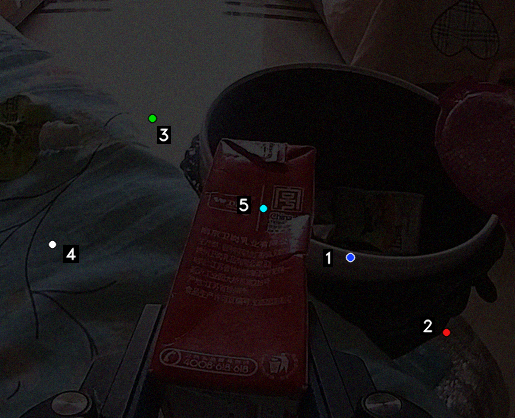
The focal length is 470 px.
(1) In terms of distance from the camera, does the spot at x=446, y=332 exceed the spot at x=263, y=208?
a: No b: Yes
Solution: b
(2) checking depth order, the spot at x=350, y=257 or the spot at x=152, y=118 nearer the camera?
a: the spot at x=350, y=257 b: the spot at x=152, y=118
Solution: a
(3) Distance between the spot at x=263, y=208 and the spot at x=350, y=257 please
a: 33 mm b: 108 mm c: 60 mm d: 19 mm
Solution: b
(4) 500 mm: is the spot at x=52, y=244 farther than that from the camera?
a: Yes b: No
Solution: b
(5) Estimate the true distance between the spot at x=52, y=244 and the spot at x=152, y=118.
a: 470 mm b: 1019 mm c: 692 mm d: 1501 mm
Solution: b
